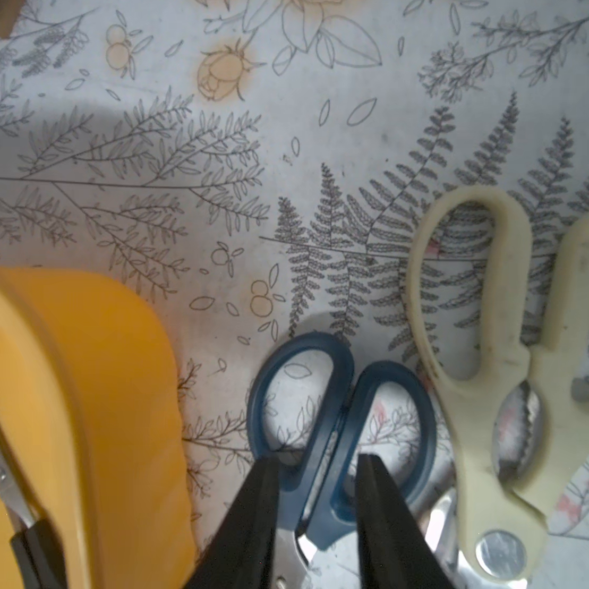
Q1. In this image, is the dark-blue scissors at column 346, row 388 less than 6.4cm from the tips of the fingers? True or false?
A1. True

